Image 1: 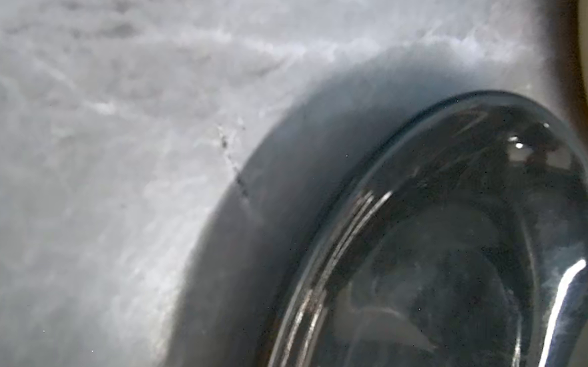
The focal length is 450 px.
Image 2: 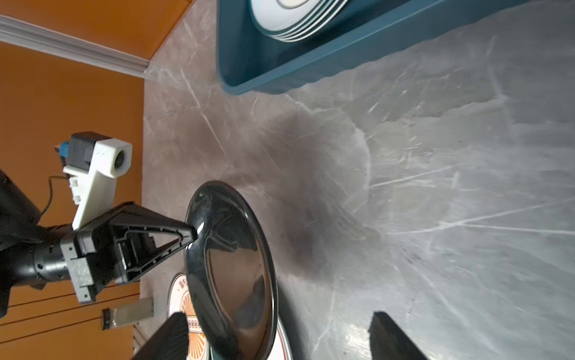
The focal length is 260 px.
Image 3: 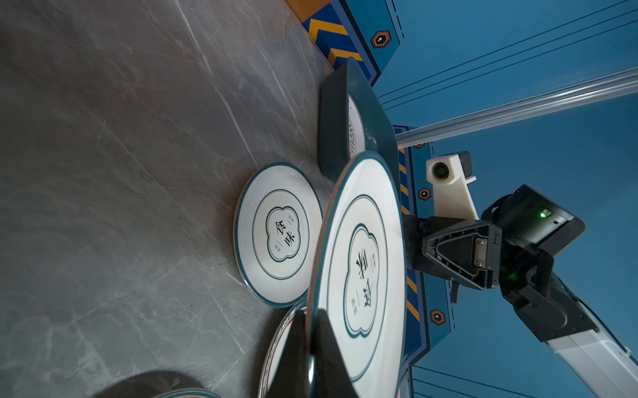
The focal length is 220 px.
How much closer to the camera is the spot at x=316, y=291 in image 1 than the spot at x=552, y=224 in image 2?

0.065 meters

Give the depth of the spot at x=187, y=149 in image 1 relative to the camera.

0.087 meters

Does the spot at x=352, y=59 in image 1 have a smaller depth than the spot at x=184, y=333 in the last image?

yes

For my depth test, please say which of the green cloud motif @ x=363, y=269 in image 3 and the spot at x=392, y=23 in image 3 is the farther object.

the spot at x=392, y=23 in image 3

